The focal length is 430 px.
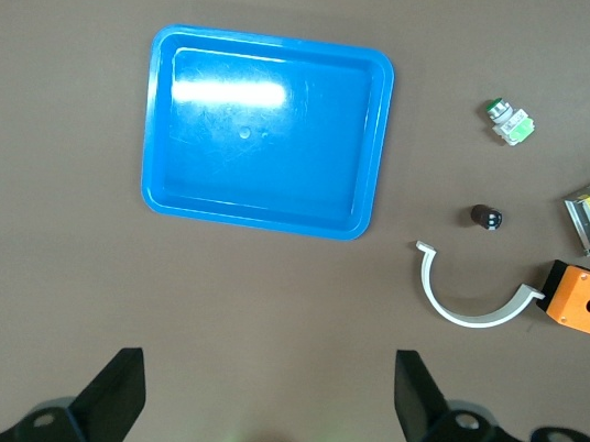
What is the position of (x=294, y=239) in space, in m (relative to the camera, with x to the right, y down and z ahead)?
(-0.001, 0.027, 0.638)

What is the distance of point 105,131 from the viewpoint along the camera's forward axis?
0.623 metres

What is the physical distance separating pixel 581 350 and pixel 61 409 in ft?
2.444

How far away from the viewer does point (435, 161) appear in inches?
23.84

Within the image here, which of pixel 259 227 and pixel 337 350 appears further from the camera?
pixel 337 350

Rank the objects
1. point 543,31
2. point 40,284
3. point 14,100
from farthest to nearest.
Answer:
point 40,284, point 14,100, point 543,31

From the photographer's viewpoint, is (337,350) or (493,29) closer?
(493,29)

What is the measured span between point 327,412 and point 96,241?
0.456m

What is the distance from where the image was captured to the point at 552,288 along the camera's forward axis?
23.76 inches

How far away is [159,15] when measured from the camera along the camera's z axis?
0.586 meters

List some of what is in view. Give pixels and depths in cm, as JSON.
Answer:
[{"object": "capacitor", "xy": [485, 217], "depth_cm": 57.7}]

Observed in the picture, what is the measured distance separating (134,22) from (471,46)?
1.532ft

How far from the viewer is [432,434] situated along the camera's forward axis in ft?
0.337

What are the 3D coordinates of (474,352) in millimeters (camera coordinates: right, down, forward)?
(277, 203, 657)

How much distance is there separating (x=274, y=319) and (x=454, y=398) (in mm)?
310

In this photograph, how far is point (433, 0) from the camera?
1.844ft

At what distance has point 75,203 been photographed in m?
0.647

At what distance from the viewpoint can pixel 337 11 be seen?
572 mm
